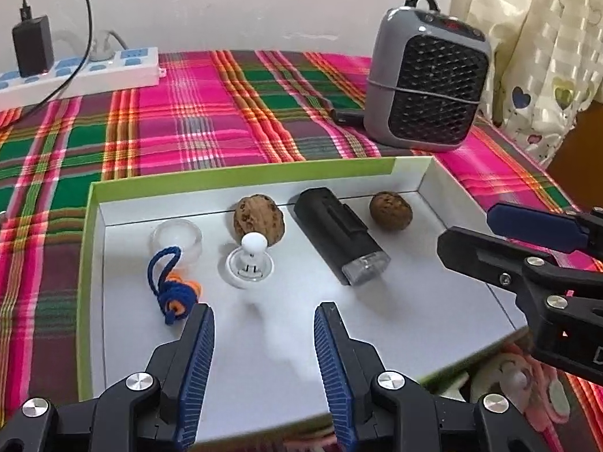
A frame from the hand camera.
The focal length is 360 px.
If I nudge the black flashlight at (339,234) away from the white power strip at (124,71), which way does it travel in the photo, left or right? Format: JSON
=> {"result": "right"}
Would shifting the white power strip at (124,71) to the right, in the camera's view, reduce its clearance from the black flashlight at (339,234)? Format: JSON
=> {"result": "yes"}
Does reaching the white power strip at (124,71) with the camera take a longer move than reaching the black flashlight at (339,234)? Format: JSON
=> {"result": "yes"}
